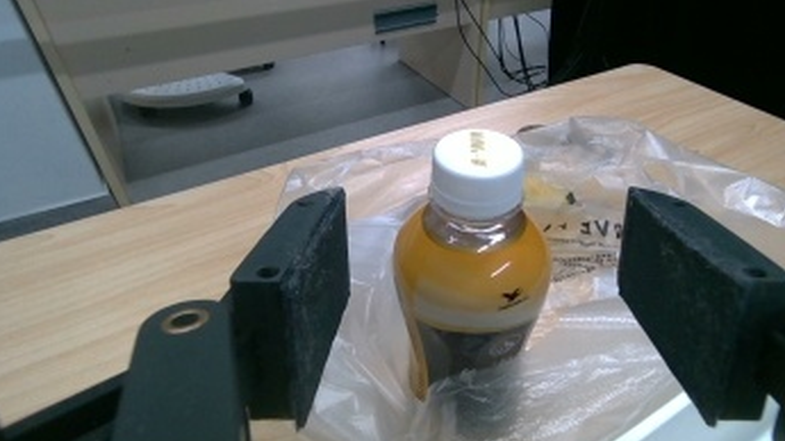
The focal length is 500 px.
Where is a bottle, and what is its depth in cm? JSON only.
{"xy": [474, 264], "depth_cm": 16.2}
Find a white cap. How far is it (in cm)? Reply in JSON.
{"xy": [474, 167], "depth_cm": 15.2}
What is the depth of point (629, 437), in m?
0.170
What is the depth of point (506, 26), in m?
1.761
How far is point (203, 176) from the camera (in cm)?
148.1
